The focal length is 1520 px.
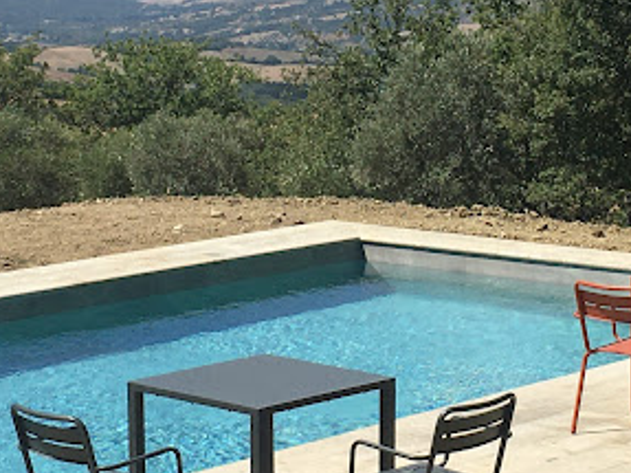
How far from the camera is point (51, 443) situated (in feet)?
18.8

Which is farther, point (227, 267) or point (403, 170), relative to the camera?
point (403, 170)

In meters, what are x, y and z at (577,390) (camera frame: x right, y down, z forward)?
(1.49, 0.88, 8.67)

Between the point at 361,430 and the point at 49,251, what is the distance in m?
6.13

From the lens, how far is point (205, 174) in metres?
22.3

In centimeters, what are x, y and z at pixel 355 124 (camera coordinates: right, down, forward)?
(71, -203, 2743)

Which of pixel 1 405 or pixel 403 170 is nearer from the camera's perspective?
pixel 1 405

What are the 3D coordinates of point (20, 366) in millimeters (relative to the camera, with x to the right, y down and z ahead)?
(-2202, 963, 11756)

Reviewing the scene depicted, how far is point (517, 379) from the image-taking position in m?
11.0

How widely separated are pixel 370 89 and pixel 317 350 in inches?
783

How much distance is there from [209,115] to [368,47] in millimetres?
9557

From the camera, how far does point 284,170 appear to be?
2514cm

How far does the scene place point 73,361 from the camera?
39.0ft

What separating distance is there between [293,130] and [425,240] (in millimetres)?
18884

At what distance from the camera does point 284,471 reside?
24.5 feet

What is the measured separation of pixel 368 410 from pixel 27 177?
41.3 ft

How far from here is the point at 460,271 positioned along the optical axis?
14312mm

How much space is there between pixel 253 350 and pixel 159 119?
1092cm

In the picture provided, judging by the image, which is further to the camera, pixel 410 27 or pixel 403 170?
pixel 410 27

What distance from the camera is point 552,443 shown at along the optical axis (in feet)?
25.4

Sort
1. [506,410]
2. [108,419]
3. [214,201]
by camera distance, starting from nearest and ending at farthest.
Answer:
[506,410] → [108,419] → [214,201]

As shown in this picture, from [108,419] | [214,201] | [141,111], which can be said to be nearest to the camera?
[108,419]

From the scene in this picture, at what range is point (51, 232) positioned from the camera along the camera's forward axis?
15.5 m
